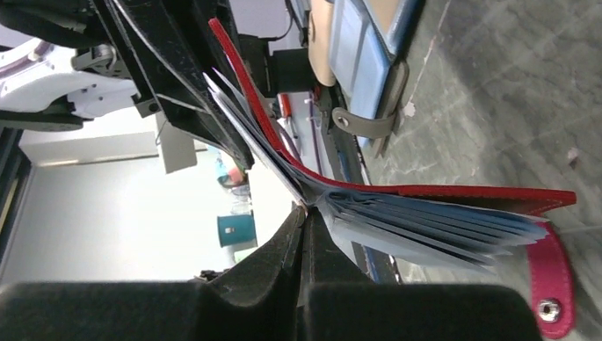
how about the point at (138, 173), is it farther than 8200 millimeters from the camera no
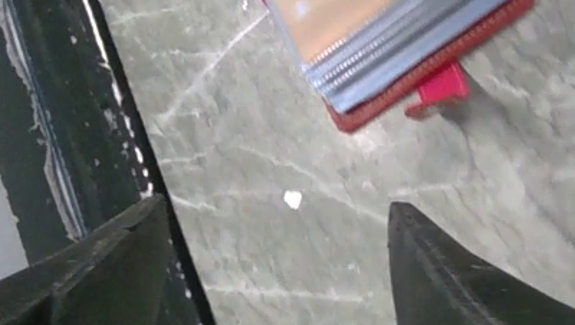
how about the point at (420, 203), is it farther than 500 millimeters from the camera no
